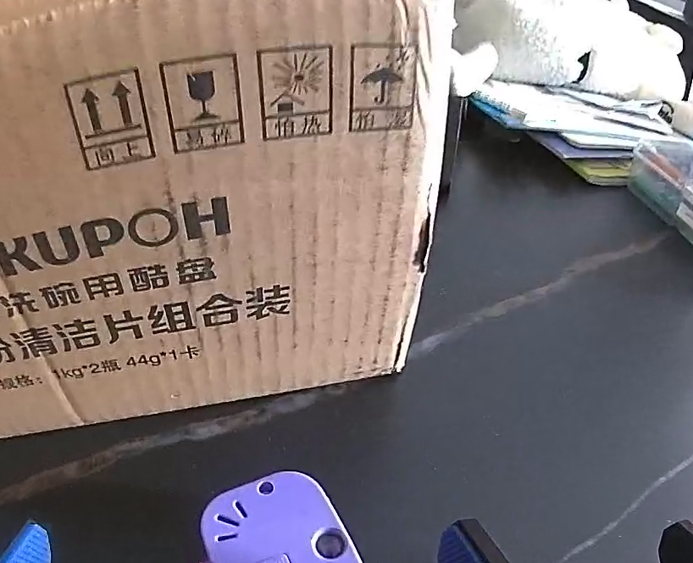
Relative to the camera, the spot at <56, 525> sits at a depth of 15 cm.
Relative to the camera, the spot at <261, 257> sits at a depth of 15 cm.
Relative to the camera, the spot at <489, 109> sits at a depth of 39 cm.
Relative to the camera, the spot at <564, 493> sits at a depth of 18 cm.
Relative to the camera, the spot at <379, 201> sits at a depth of 15 cm.
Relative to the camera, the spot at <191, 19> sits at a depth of 10 cm.
